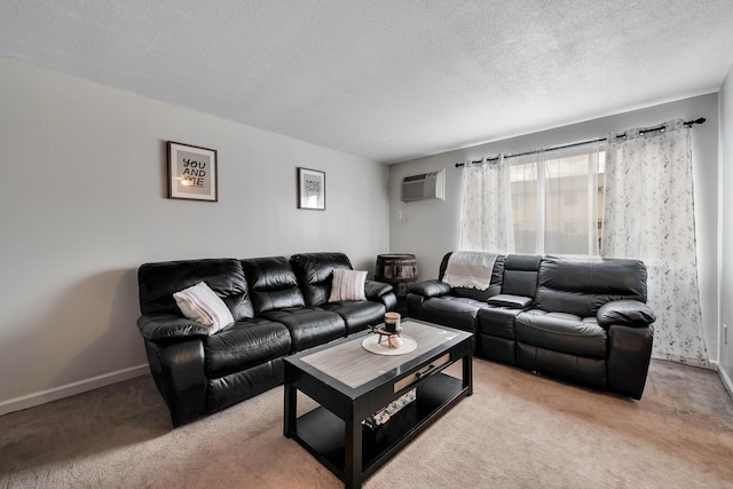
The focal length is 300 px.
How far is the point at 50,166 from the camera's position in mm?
2146

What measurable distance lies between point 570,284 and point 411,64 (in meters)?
2.43

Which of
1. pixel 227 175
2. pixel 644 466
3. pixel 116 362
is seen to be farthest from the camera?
pixel 227 175

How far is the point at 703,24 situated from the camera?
65.7 inches

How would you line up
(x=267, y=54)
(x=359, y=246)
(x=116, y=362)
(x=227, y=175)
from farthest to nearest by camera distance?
(x=359, y=246), (x=227, y=175), (x=116, y=362), (x=267, y=54)

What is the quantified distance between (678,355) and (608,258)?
3.20 feet

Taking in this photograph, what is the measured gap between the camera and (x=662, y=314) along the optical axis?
2.70 metres

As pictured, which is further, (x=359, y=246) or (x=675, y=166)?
(x=359, y=246)

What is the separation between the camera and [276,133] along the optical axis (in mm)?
3416

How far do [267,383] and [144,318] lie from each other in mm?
970

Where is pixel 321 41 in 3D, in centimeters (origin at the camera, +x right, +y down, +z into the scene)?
(-27, -122, 180)

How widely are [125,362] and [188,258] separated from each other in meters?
0.97

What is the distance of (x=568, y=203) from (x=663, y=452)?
231cm

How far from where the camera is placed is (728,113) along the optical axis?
2240 millimetres

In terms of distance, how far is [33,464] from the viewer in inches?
60.5

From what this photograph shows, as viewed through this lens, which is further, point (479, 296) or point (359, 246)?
point (359, 246)

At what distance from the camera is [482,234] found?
3830mm

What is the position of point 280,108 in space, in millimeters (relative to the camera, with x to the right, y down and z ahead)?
(-794, -1251, 2744)

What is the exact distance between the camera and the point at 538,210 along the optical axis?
3.40m

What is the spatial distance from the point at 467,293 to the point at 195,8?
3313 millimetres

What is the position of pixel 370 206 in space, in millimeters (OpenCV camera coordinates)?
(62, -580, 4590)

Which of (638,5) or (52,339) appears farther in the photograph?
(52,339)

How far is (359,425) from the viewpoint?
4.45 ft
